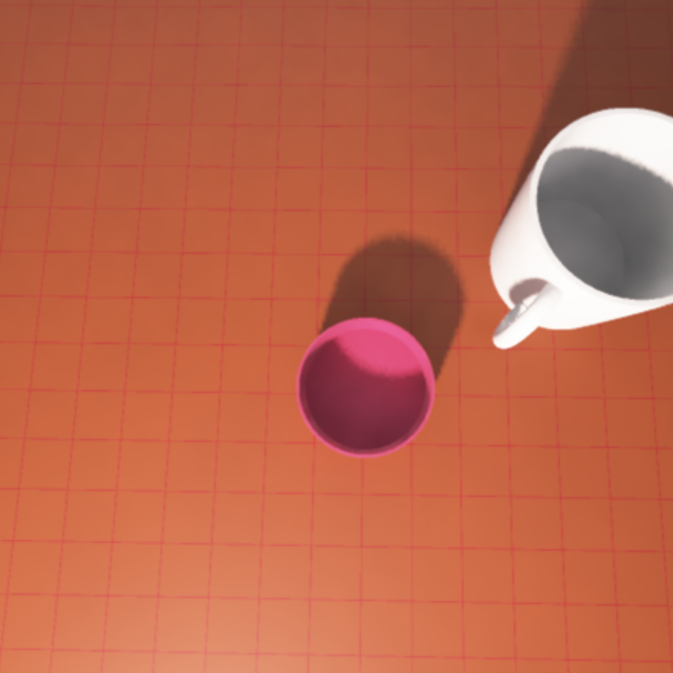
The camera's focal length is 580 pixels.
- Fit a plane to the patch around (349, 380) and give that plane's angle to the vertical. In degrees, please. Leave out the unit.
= 90
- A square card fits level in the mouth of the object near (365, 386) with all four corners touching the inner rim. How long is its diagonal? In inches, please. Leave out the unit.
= 3.0
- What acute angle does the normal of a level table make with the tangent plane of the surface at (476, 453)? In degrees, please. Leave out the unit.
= 90
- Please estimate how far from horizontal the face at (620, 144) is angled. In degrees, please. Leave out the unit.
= 88
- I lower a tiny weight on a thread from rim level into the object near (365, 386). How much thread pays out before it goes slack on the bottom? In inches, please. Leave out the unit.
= 1.2
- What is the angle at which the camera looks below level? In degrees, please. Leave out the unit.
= 82
